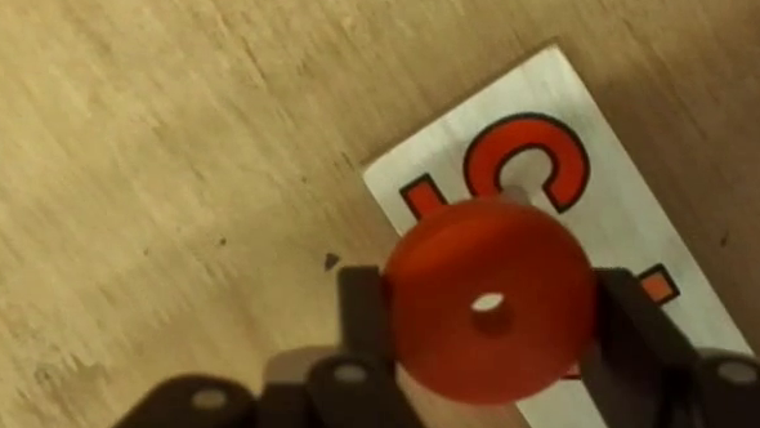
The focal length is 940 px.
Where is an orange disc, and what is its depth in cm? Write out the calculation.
Location: (487, 362)
Edges: (481, 200), (504, 405)
Size in pixels = √((504 − 481)² + (405 − 200)²) = 206 px
Physical size ≈ 3.6 cm
Depth = focal length × physical size ÷ size in pixels = 940 × 3.6 ÷ 206 = 16.4 cm
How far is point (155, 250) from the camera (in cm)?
24.3
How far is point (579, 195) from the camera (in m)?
0.226
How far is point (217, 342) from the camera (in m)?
0.248
